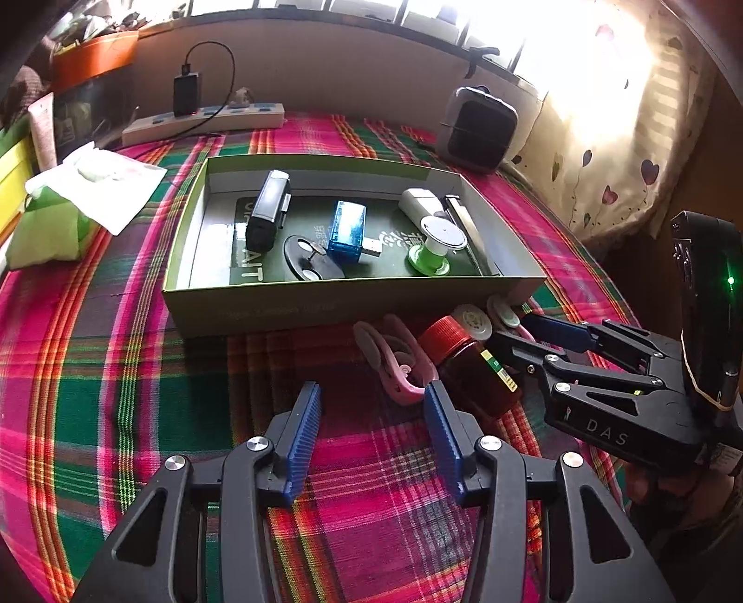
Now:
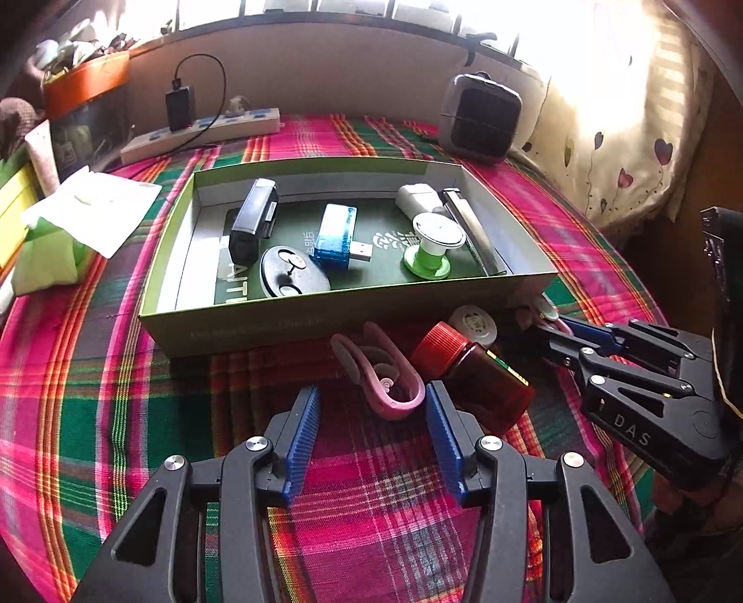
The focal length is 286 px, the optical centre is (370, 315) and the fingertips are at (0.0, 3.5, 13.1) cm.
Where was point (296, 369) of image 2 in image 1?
[313, 353]
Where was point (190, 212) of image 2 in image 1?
[202, 196]
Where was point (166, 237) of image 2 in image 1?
[184, 217]
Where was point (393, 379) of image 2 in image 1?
[410, 366]
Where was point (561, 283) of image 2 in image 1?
[546, 289]
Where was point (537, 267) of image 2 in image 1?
[528, 272]
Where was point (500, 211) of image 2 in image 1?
[494, 219]
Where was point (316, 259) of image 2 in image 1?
[329, 251]
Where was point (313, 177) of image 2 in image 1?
[324, 174]
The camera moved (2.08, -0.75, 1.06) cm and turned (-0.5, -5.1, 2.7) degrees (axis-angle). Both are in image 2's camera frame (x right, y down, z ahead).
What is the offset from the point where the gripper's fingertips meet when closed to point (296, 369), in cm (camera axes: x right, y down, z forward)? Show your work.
In image 1: (313, 353)
Lens distortion: small
Corrected for the turn = (313, 353) rotated by (0.5, 5.1, -2.7) degrees = (341, 352)
Shift in x = 341 - 296 = 45 px
Pixels from centre = 341 - 370 = -29 px
Depth = (focal length × move right - pixels from centre × move ahead) / shift = (286 × 2.08 - (-29) × 1.06) / 45 = (594.88 - (-30.74)) / 45 = 625.62 / 45 = 13.9 cm
Right of the camera ≈ -3.8 cm
Down from the camera ≈ 2.8 cm
From the fingertips = (right, down, depth) - fingertips = (-3.8, 2.8, 13.9) - (0.0, 3.5, 13.1) = (-3.8, -0.7, 0.8) cm
Between the fingers? maybe
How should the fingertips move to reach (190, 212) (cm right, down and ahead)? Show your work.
In image 1: (202, 196)
Lens distortion: too large to triangulate
Depth by eye ≈ 17.4 cm
Right of the camera ≈ -13.5 cm
Down from the camera ≈ -7.7 cm
From the fingertips = (right, down, depth) - fingertips = (-13.5, -7.7, 17.4) - (0.0, 3.5, 13.1) = (-13.5, -11.2, 4.3) cm
Between the fingers? no
